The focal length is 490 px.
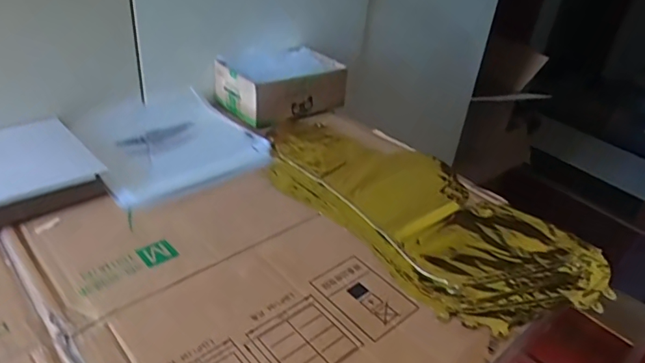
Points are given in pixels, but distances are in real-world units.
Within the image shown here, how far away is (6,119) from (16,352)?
0.38 meters

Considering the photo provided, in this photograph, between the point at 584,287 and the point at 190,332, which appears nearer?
the point at 190,332

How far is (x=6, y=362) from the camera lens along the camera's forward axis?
1.272 ft

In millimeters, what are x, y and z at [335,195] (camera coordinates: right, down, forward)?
(17, 18, 614)

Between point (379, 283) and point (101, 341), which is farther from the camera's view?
point (379, 283)

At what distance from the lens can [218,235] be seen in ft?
1.76

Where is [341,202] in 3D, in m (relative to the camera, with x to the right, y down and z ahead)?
(0.024, 0.026, 0.605)

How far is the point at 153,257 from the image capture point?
1.648ft

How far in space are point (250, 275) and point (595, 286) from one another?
37.9cm

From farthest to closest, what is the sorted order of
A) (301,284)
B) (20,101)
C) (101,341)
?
1. (20,101)
2. (301,284)
3. (101,341)

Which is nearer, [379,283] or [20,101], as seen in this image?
[379,283]

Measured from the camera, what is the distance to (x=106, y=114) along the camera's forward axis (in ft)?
2.35

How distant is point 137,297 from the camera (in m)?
0.45

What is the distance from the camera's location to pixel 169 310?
445mm

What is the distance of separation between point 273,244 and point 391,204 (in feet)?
0.86

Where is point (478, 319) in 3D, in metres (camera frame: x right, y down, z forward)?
(0.152, 0.133, 0.474)

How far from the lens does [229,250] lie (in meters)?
0.52

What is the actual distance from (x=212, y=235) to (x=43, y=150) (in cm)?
25.5

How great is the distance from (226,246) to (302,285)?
0.10 metres

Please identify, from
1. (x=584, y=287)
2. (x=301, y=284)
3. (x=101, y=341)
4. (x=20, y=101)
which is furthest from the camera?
(x=20, y=101)

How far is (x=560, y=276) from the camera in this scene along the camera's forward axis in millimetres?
545

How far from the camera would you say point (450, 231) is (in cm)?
58.0

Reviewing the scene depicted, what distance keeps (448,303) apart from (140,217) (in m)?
0.34
